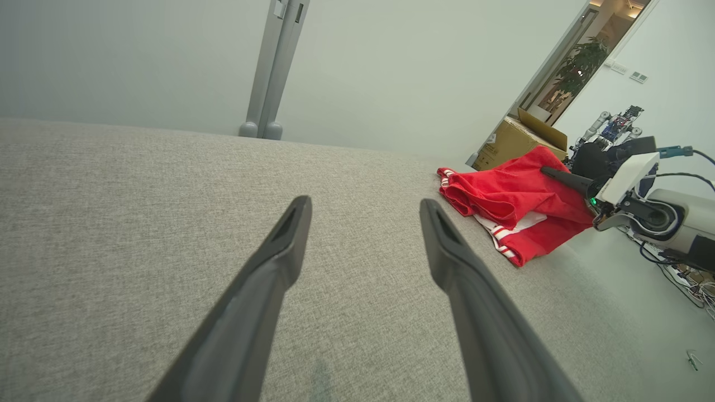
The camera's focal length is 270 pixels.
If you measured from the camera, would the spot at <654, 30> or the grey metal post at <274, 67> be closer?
the grey metal post at <274, 67>

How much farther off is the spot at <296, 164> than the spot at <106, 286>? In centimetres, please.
~15.7 cm

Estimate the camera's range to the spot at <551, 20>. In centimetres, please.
~76.8 cm

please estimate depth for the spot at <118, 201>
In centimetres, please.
~16.7 cm

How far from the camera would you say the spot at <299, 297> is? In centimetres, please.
~16.8 cm

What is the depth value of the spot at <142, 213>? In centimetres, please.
~16.8 cm

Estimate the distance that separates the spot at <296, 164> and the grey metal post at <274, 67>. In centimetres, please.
~34.6 cm

